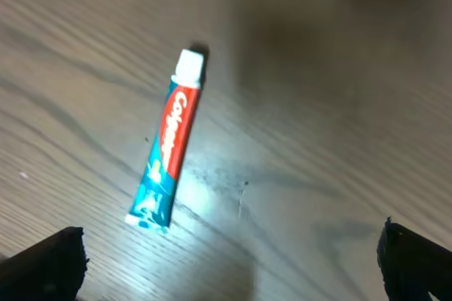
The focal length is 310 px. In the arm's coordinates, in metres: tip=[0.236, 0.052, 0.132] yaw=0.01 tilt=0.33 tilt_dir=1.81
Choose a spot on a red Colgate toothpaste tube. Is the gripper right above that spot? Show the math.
Red Colgate toothpaste tube: at (150, 212)
Spot straight below the gripper: (240, 151)
Offset right in the image ≈ -0.070 m
Offset up in the image ≈ -0.048 m
Image right, in the arm's axes = (cos(yaw), sin(yaw)) = (cos(0.01), sin(0.01)) = (1.000, 0.010)
Image up, in the arm's axes = (-sin(yaw), cos(yaw)) = (-0.010, 1.000)
Move = offset right × image right + offset up × image up = -0.070 × (1.000, 0.010) + (-0.048) × (-0.010, 1.000) = (-0.070, -0.049) m
Target = tip + move = (0.236, 0.052) + (-0.070, -0.049) = (0.166, 0.003) m
Length of the move = √((-0.070)² + (-0.049)²) = 0.085 m
Lined up (within 0.02 m)? 0.085 ≥ 0.02, so no
